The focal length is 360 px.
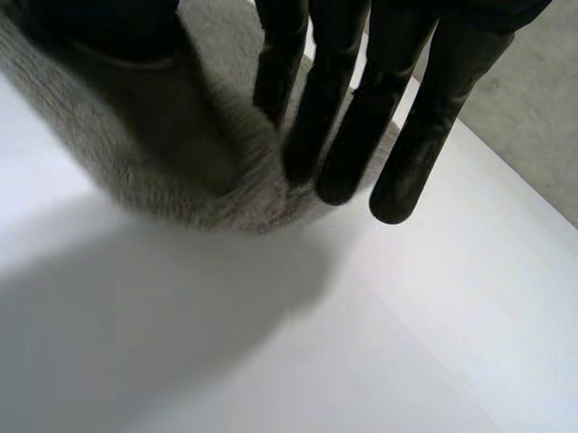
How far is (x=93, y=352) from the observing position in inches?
4.06

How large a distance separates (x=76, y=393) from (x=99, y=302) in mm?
27

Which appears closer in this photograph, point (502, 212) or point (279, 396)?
point (279, 396)

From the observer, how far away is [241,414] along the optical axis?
0.11 metres

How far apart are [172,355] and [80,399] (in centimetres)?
2.7

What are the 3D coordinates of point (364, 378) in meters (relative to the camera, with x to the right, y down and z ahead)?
(0.033, 0.070, 0.150)

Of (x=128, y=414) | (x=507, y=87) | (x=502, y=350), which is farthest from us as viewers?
(x=507, y=87)

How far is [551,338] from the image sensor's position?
25.7 centimetres

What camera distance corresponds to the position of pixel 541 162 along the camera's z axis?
579mm

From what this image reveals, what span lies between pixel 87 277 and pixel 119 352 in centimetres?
2.7

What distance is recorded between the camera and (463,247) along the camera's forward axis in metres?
0.28

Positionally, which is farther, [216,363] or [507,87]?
[507,87]

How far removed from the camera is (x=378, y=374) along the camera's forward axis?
0.15 meters

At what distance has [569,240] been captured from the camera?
49.8 cm

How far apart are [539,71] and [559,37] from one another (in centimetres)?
4.8

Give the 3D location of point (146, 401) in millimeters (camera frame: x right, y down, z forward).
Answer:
(-40, 55, 102)

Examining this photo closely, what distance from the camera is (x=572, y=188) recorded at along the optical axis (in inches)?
22.34
